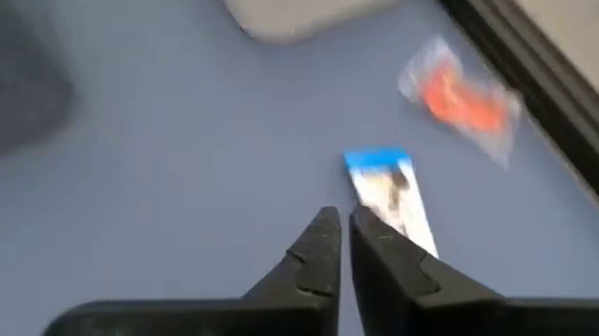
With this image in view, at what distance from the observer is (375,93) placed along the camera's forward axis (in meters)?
0.199

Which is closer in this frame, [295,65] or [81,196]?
[81,196]

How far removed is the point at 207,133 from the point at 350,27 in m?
0.105

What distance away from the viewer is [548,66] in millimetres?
196

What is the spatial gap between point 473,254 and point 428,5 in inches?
6.09

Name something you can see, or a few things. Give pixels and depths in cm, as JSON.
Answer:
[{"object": "blue bar", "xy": [390, 191], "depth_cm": 17.4}]

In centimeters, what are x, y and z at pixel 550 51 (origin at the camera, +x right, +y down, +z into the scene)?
(14.1, -6.6, 20.0)

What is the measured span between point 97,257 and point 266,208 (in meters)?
0.074

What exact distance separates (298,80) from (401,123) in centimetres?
6.0

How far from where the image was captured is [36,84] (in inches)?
7.16

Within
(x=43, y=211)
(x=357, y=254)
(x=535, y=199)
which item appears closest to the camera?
(x=357, y=254)

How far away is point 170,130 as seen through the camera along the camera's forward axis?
0.181m

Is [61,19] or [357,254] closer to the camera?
[357,254]

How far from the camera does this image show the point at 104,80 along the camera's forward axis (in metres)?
0.189

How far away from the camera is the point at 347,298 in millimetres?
160

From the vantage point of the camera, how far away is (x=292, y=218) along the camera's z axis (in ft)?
0.559

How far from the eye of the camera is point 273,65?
200 mm

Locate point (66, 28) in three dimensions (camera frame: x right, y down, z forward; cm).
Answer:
(-12.5, -7.5, 19.8)
